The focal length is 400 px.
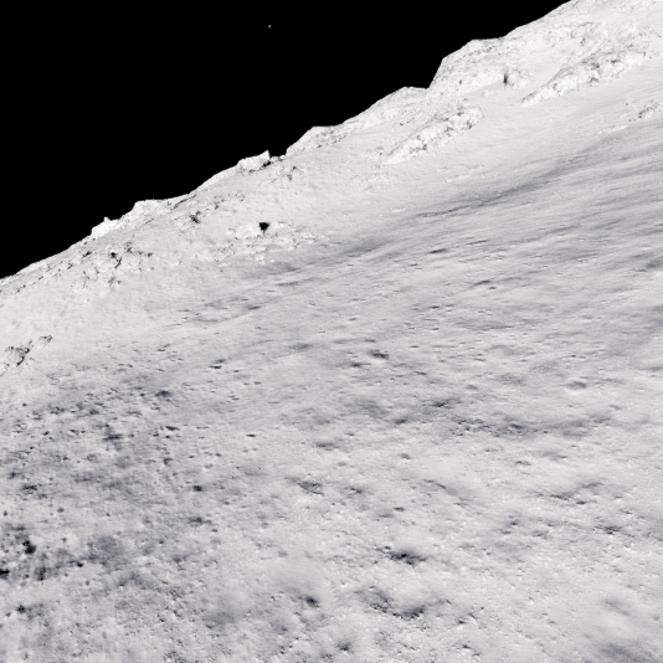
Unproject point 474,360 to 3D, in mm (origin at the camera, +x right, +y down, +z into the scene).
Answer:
(4765, 991, 13204)

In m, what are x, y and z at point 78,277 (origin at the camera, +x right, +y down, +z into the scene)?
(-25.06, -5.28, 39.59)

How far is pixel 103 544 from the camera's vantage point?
1067 cm

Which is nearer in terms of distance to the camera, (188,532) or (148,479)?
(188,532)

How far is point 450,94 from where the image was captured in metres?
54.4

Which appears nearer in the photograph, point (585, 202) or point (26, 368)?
point (585, 202)

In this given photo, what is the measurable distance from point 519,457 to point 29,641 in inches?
476

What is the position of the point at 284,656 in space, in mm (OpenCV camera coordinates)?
(-870, 6048, 7107)

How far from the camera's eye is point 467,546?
26.2 feet

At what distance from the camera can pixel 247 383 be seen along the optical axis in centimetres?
1628

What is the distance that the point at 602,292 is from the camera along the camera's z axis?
14.0 meters

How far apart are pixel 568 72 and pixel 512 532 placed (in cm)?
5235

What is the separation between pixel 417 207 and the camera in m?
34.3

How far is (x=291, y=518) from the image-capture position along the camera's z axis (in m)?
9.81

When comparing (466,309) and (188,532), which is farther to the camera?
(466,309)

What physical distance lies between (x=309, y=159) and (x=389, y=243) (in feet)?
94.2

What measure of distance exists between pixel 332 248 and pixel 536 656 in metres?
27.9

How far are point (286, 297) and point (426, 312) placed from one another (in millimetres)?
10277

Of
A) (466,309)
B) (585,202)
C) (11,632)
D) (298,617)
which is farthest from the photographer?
(585,202)

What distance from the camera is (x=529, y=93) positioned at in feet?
151

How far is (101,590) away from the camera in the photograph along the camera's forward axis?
30.7 ft

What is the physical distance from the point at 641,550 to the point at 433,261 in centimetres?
1629

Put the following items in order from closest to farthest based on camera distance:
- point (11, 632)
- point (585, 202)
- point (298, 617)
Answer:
point (298, 617) → point (11, 632) → point (585, 202)
